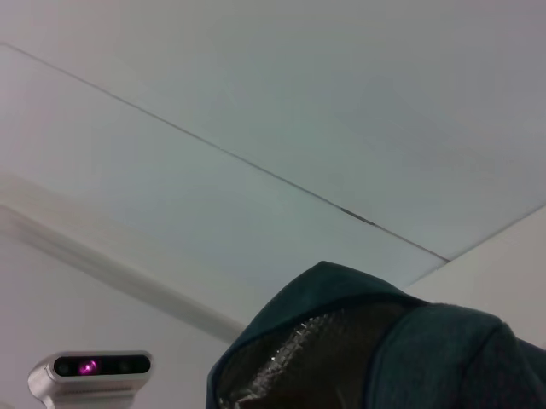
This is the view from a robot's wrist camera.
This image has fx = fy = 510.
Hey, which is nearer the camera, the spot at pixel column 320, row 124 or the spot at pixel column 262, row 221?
The spot at pixel column 320, row 124.
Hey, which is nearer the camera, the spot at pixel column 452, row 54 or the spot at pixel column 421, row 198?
The spot at pixel column 452, row 54.
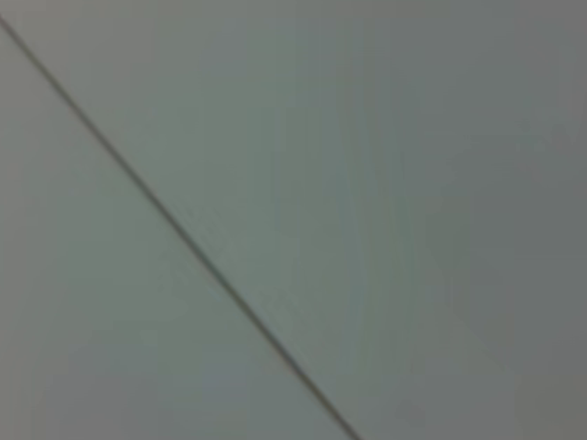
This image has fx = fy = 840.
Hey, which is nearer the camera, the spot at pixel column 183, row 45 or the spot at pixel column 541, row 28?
The spot at pixel column 541, row 28.
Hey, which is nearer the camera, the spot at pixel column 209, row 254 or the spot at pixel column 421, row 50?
The spot at pixel column 421, row 50.
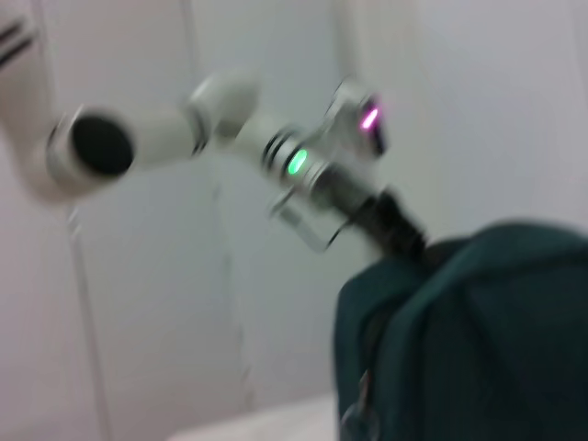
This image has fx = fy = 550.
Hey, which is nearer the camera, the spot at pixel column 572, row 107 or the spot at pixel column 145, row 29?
The spot at pixel column 572, row 107.
